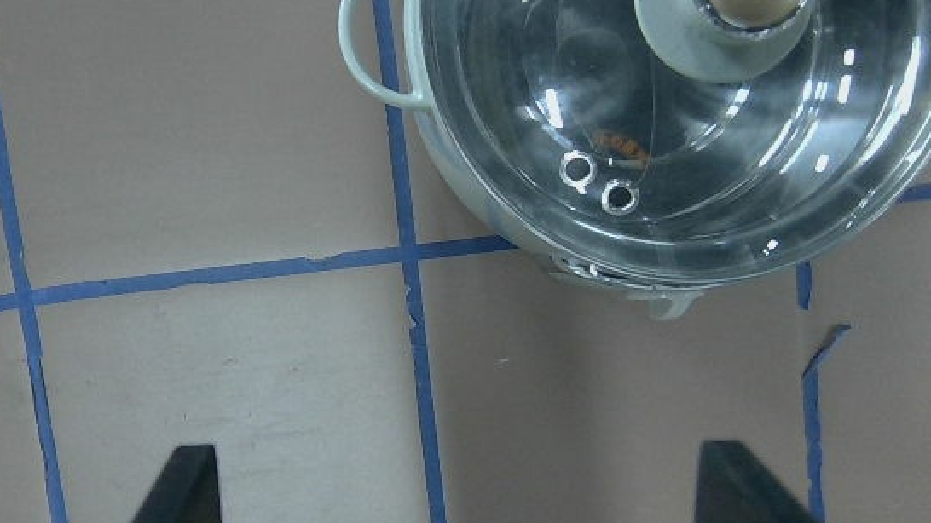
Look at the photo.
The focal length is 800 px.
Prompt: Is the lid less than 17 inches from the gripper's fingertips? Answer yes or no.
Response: yes

